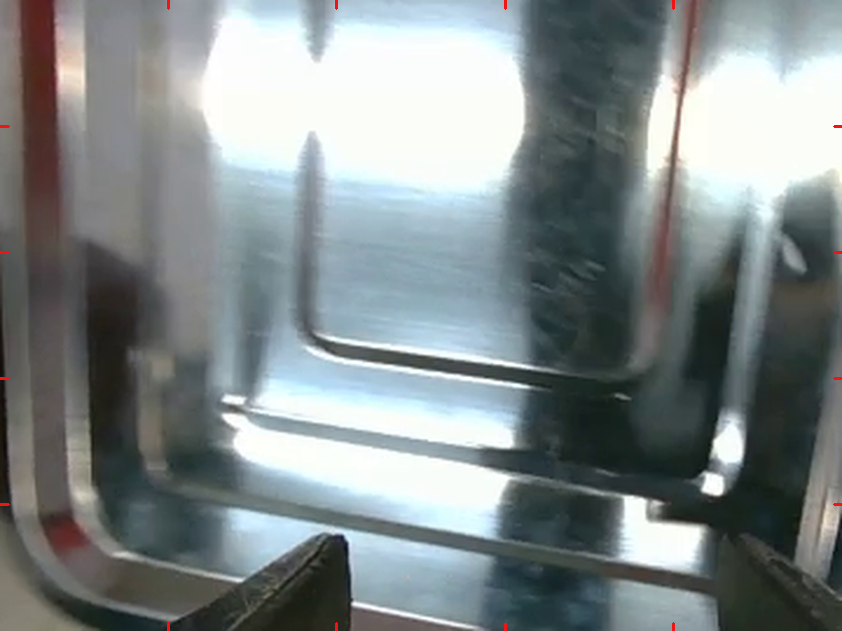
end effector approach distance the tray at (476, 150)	0.104 m.
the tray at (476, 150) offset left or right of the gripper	Left 0.013 m.
